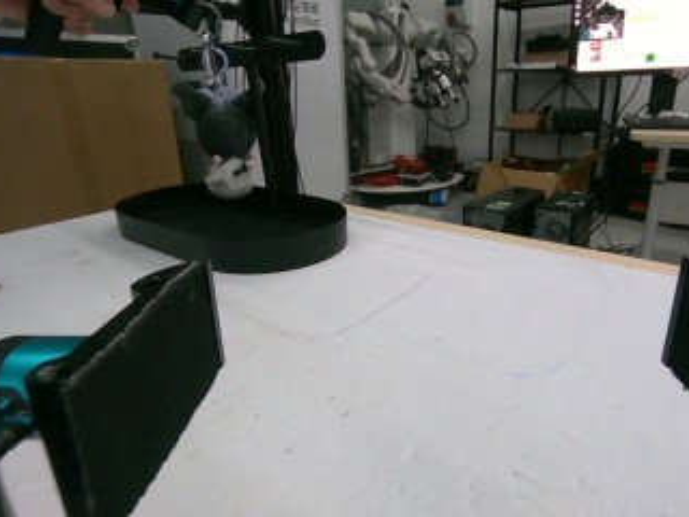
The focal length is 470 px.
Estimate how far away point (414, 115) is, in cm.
324.6
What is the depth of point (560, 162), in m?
2.710
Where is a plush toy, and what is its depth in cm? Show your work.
Pixel: (218, 110)
Edge pixels: (209, 87), (247, 193)
Size in the image = sqrt((247 - 209)^2 + (193 - 87)^2) = 113 px
True size ≈ 11.9 cm
Depth = focal length * true size / size in the image = 470 * 11.9 / 113 = 49.5 cm
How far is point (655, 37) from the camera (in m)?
1.431
